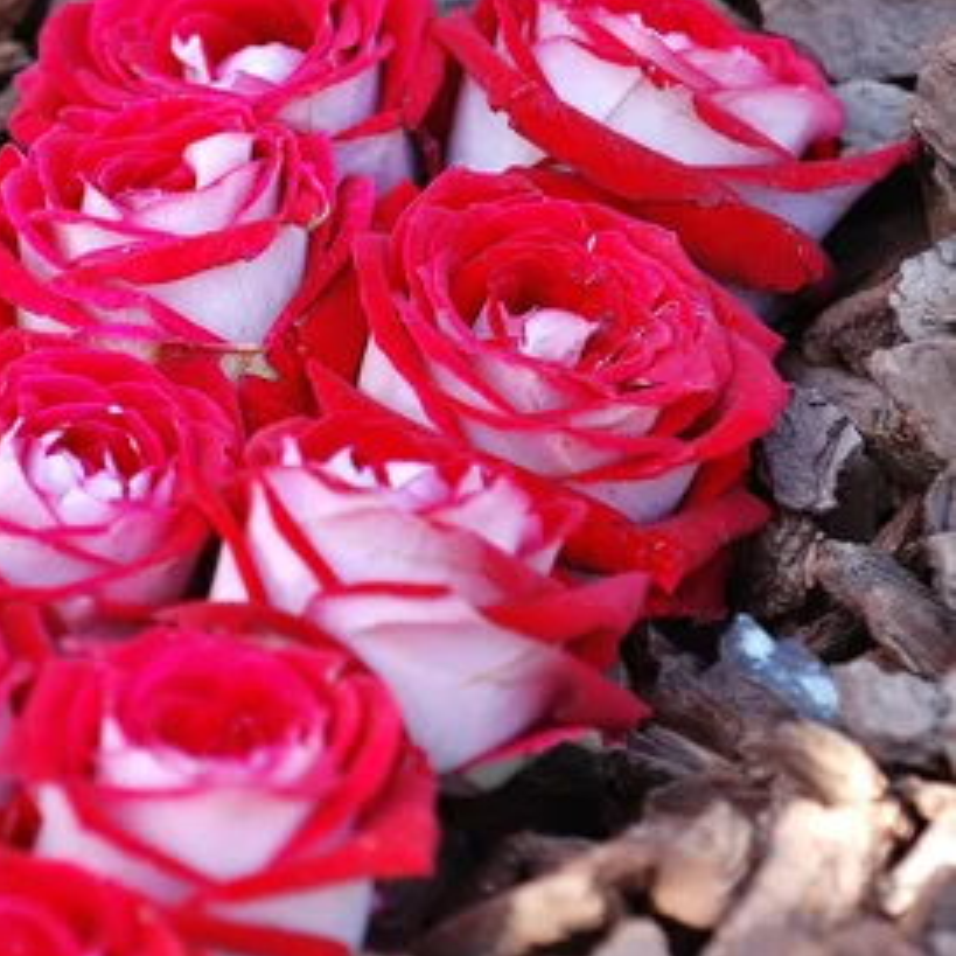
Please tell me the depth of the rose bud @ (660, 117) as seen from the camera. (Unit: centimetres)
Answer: 62.5 centimetres
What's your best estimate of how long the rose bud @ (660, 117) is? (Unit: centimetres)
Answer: 6.7 centimetres
